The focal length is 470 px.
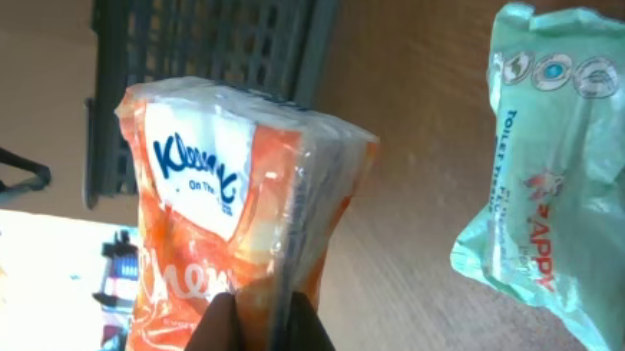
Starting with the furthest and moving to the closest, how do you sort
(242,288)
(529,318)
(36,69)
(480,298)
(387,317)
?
1. (36,69)
2. (387,317)
3. (480,298)
4. (529,318)
5. (242,288)

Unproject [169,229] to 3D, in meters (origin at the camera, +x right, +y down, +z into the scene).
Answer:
(-0.033, 0.013, 0.106)

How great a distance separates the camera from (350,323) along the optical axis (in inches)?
16.39

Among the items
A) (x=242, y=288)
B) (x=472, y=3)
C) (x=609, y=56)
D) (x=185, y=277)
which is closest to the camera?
(x=242, y=288)

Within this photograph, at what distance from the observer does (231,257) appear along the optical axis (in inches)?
3.65

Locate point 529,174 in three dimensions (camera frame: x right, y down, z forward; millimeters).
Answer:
(77, -1, 178)

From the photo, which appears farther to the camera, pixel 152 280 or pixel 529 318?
pixel 529 318

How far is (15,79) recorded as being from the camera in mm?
862

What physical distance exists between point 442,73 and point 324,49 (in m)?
0.302

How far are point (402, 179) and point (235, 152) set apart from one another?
11.17 inches

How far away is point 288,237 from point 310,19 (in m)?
0.533

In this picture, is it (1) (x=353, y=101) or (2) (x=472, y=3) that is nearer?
(2) (x=472, y=3)

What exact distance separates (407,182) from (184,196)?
0.886ft

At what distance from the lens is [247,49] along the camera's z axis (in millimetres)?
567

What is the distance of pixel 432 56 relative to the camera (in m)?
0.340

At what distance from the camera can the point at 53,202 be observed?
0.968m

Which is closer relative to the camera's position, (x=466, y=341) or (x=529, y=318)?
(x=529, y=318)

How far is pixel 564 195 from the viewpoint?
172 millimetres

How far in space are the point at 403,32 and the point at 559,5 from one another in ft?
0.548

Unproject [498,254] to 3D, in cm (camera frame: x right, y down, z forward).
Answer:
(7.1, 3.0, 19.1)

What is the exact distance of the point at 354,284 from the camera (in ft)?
1.379

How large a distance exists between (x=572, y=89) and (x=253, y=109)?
125mm

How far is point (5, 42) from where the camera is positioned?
83.2 centimetres
